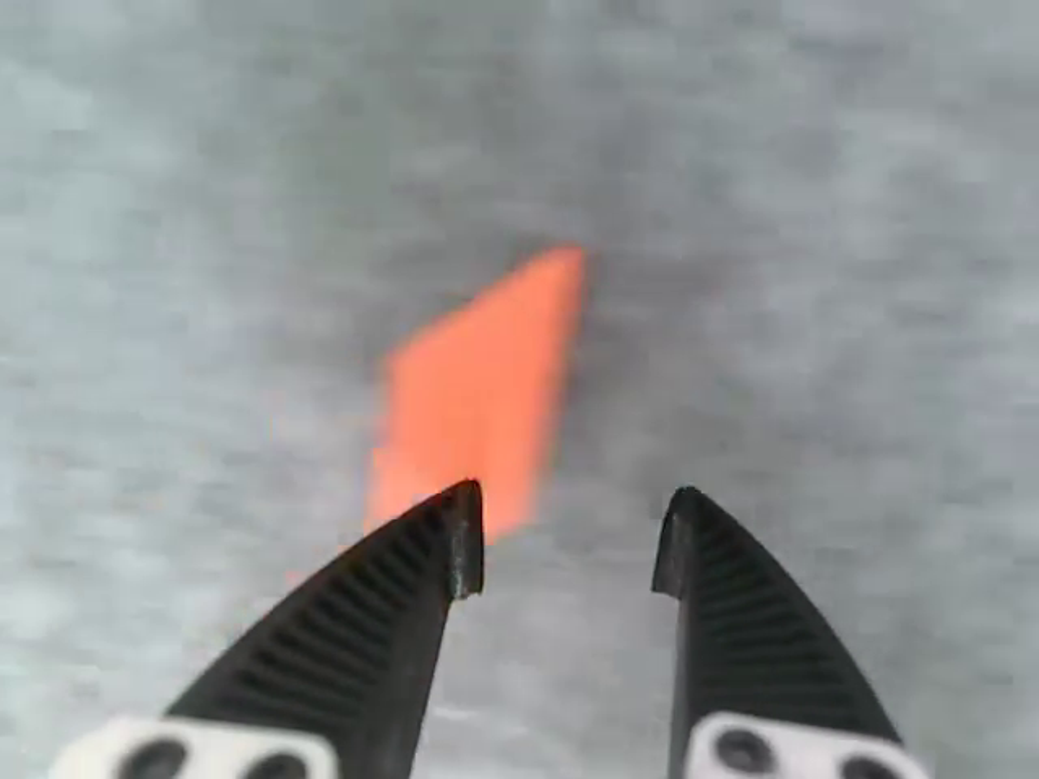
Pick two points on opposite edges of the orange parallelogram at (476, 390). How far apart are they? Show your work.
True size ≈ 3.2 cm
Endpoints: (383, 371), (559, 408)
Size in the image = √((559 - 383)² + (408 - 371)²) = 180 px
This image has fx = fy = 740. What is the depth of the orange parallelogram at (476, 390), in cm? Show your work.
Depth = focal length × true size / size in the image = 740 × 3.2 / 180 = 13.2 cm
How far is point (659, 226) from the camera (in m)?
0.113
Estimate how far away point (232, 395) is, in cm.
13.7
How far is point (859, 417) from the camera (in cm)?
11.7
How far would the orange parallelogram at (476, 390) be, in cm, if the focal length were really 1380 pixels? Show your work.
Depth = focal length × true size / size in the image = 1380 × 3.2 / 180 = 24.5 cm
